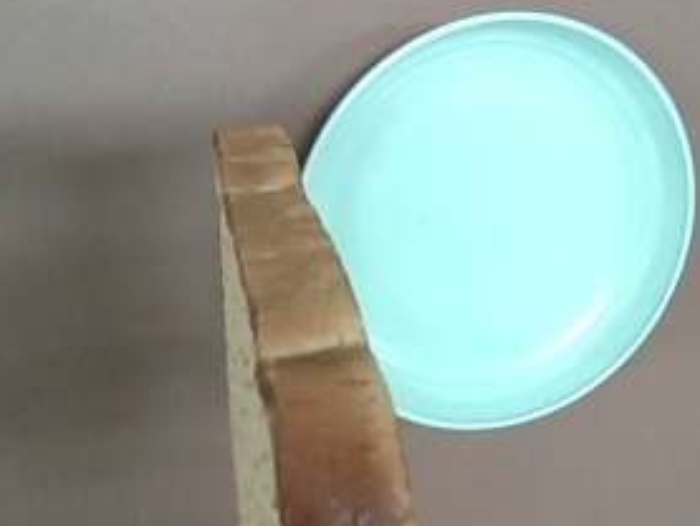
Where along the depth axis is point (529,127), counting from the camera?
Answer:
Approx. 45.9 centimetres.
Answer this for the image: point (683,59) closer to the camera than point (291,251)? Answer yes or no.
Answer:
No.
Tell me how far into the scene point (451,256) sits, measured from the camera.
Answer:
Approx. 46.9 centimetres.
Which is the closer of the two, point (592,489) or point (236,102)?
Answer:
Point (236,102).
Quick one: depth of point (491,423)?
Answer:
Approx. 48.9 centimetres.
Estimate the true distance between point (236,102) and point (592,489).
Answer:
Approx. 29.3 centimetres.
